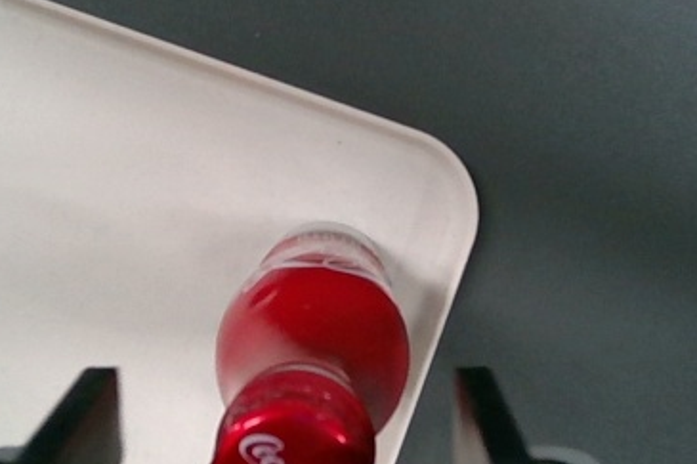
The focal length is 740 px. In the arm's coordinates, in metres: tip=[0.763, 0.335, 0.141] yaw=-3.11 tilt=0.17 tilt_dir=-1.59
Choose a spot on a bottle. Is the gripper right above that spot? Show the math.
Bottle: pixel (312, 337)
Where the gripper would land: (277, 395)
Offset right in the picture ≈ 0.007 m
Offset up in the picture ≈ 0.007 m
Picture right, in the arm's axes = (cos(yaw), sin(yaw)) = (cos(-3.11), sin(-3.11)) = (-1.000, -0.032)
Picture up, in the arm's axes = (-sin(yaw), cos(yaw)) = (0.032, -1.000)
Move = offset right × picture right + offset up × picture up = 0.007 × (-1.000, -0.032) + 0.007 × (0.032, -1.000) = (-0.007, -0.007) m
New position = tip + move = (0.763, 0.335) + (-0.007, -0.007) = (0.756, 0.328) m
Distance to move = √((-0.007)² + (-0.007)²) = 0.010 m
Lined up (within 0.02 m)? 0.010 < 0.02, so yes
